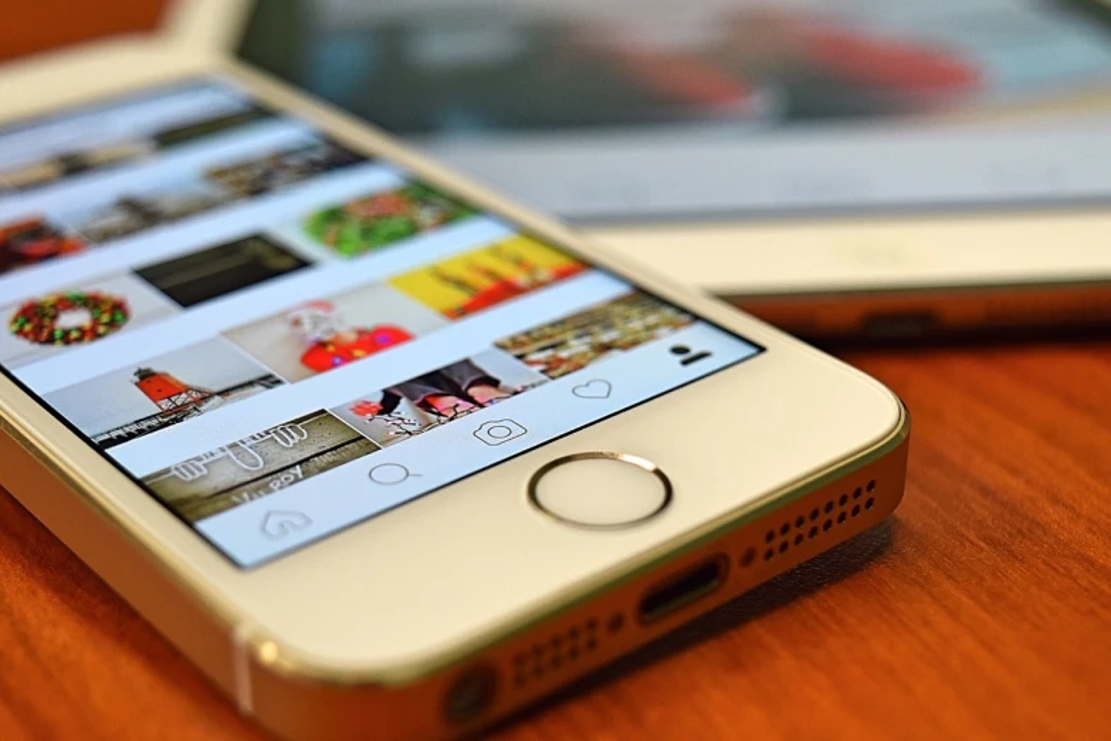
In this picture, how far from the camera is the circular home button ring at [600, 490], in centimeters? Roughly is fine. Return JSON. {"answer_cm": 16}
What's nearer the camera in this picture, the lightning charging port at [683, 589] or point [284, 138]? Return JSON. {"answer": "lightning charging port at [683, 589]"}
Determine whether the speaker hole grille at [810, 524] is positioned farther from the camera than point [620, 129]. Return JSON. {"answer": false}
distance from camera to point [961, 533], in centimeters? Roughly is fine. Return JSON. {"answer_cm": 17}
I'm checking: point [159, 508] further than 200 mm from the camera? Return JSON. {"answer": false}
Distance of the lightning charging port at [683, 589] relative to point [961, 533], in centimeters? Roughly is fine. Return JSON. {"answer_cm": 3}
